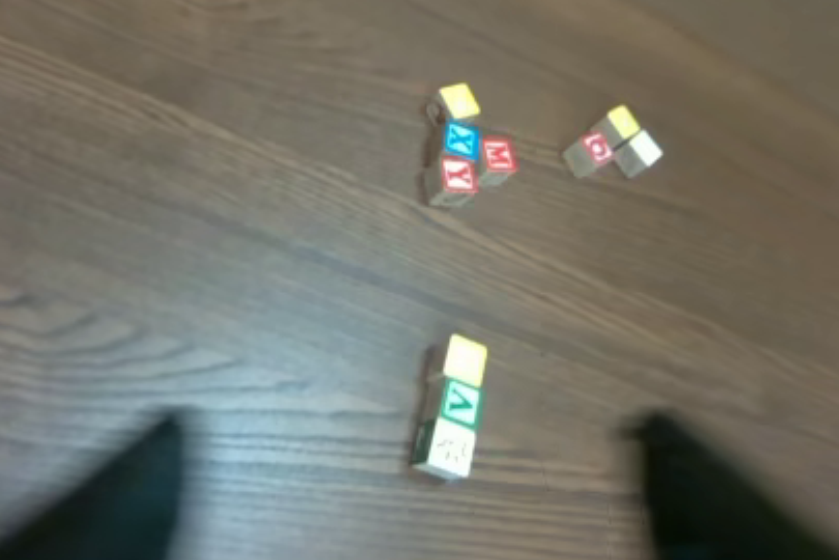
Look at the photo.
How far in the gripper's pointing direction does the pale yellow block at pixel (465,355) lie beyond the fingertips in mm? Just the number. 308
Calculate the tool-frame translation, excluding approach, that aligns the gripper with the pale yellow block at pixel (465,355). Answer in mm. right by 38, down by 232
